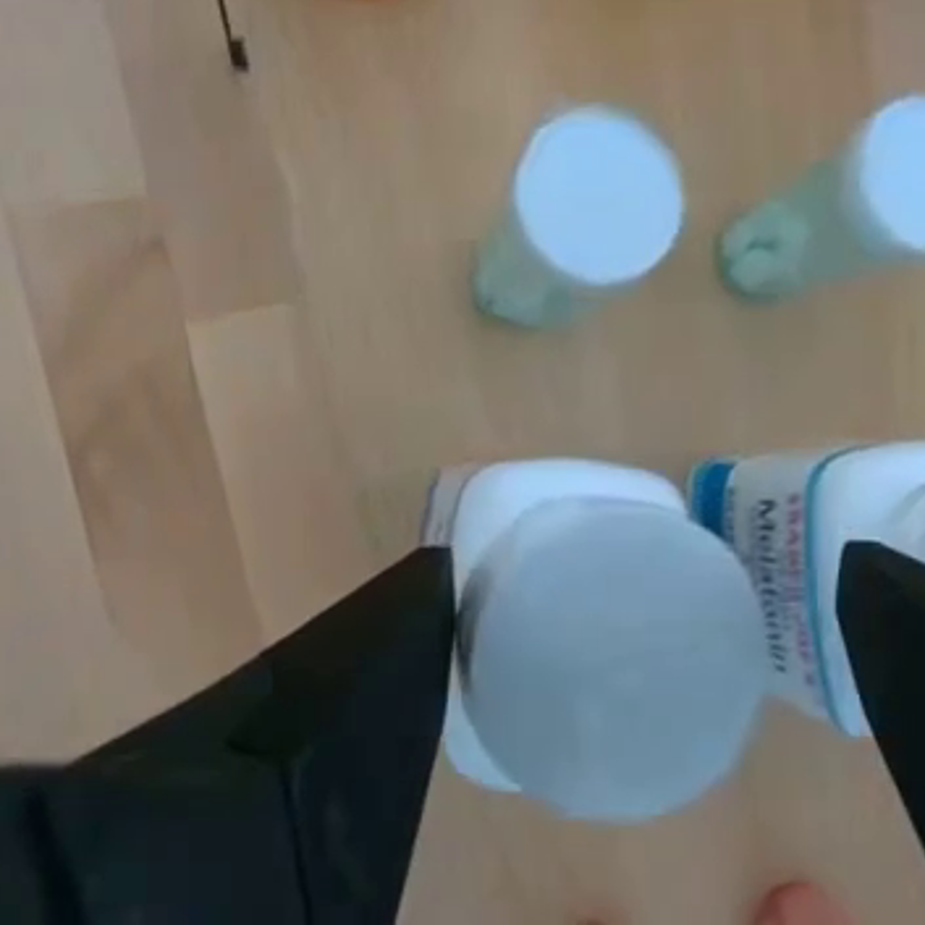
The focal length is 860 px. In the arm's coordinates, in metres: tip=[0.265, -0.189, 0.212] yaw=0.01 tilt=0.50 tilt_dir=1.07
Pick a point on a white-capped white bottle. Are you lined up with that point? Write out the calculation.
White-capped white bottle: pixel (606, 648)
Where the gripper would land: (649, 598)
Offset right in the picture ≈ -0.011 m
Offset up in the picture ≈ -0.004 m
Picture right, in the arm's axes = (cos(yaw), sin(yaw)) = (cos(0.01), sin(0.01)) = (1.000, 0.010)
Picture up, in the arm's axes = (-sin(yaw), cos(yaw)) = (-0.010, 1.000)
Move = offset right × picture right + offset up × picture up = -0.011 × (1.000, 0.010) + (-0.004) × (-0.010, 1.000) = (-0.011, -0.004) m
New position = tip + move = (0.265, -0.189) + (-0.011, -0.004) = (0.254, -0.193) m
Distance to move = √((-0.011)² + (-0.004)²) = 0.012 m
Lined up (within 0.02 m)? 0.012 < 0.02, so yes
